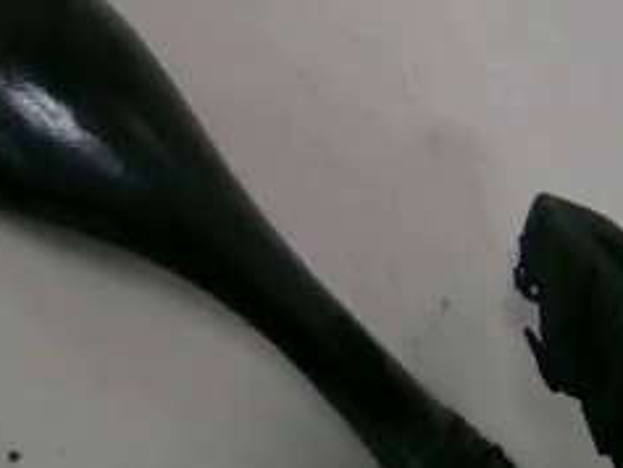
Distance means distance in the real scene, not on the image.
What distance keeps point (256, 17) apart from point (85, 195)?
0.177ft

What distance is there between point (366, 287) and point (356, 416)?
0.03 meters

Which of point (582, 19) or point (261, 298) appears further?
point (582, 19)

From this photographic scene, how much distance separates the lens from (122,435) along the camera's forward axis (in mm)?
132

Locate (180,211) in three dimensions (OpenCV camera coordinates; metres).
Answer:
(-0.019, -0.003, 0.118)

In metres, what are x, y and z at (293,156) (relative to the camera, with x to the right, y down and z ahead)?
(-0.004, -0.013, 0.150)

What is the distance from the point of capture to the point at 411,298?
15.0 cm

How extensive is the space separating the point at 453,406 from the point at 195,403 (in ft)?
0.14

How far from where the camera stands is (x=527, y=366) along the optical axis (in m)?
0.15

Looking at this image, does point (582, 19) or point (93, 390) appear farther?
point (582, 19)

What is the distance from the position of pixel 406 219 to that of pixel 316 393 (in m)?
0.03

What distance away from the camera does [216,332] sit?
139 millimetres

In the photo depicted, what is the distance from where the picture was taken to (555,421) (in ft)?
0.50

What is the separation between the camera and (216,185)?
0.12 metres

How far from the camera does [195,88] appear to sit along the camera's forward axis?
0.484 feet

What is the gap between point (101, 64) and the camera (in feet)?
0.39

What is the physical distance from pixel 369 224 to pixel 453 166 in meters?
0.02

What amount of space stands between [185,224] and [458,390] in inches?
2.30

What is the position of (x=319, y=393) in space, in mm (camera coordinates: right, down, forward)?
(0, 26, 142)

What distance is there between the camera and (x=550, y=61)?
0.554 ft

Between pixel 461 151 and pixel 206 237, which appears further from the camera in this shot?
pixel 461 151
